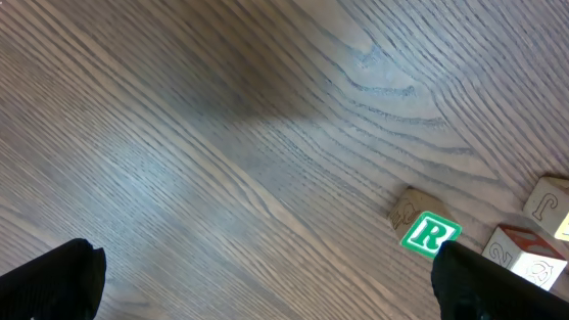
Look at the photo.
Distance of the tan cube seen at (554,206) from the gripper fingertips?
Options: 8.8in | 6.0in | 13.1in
8.8in
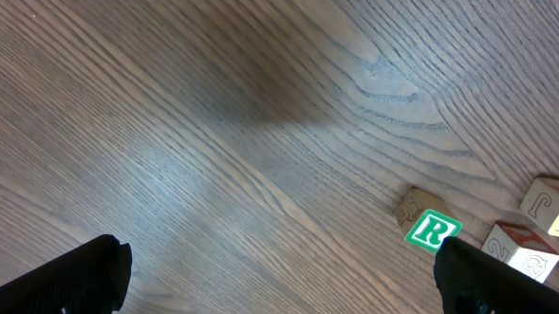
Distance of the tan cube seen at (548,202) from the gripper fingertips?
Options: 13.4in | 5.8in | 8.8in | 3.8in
8.8in
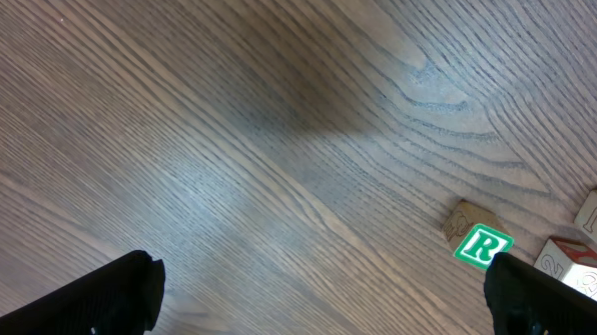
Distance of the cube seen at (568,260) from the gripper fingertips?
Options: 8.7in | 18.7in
8.7in
